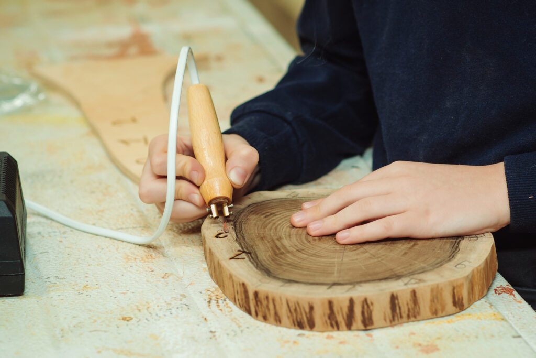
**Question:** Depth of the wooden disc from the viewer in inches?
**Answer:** Roughly 22.0 inches

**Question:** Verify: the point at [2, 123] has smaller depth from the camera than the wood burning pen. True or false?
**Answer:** False

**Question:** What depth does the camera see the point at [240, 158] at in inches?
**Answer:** Roughly 25.5 inches

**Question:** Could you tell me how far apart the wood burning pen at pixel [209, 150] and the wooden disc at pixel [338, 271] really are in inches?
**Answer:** Roughly 5.6 inches

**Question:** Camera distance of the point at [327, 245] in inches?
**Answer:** Roughly 23.4 inches

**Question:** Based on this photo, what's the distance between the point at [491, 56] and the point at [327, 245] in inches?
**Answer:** Roughly 8.0 inches

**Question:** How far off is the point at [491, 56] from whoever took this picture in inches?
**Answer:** Roughly 25.5 inches

